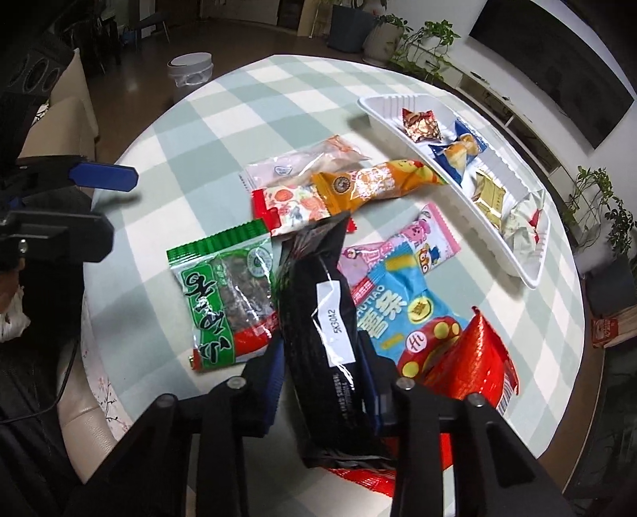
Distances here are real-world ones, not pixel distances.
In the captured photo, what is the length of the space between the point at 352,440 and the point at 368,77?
49.3 centimetres

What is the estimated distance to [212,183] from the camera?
6.69 inches

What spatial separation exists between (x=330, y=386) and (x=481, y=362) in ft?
0.256

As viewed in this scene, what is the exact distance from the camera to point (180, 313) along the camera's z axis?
0.421 ft

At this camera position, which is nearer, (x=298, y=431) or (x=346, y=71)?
(x=298, y=431)

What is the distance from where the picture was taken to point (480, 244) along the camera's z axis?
8.08 inches

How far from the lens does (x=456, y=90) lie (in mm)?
1307

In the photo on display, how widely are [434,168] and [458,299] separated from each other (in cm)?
12.3

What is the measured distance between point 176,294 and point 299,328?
8.4 cm

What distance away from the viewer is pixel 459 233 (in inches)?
7.96

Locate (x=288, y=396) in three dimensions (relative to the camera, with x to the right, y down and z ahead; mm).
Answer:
(-17, 67, 123)

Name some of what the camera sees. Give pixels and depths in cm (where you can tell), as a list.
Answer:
- black snack packet (319, 330): 10.5 cm
- green packet (227, 294): 12.3 cm
- white tray (530, 271)
- light blue packet (402, 310): 13.0 cm
- red-and-white packet (295, 207): 15.8 cm

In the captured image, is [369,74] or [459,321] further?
[369,74]

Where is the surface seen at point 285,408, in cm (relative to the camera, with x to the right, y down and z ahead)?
(-1.9, 7.4, 12.0)

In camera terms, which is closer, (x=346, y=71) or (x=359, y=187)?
(x=359, y=187)

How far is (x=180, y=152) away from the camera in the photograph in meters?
0.178

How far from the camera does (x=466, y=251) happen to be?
19.6 centimetres

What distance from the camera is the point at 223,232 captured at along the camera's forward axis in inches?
5.37
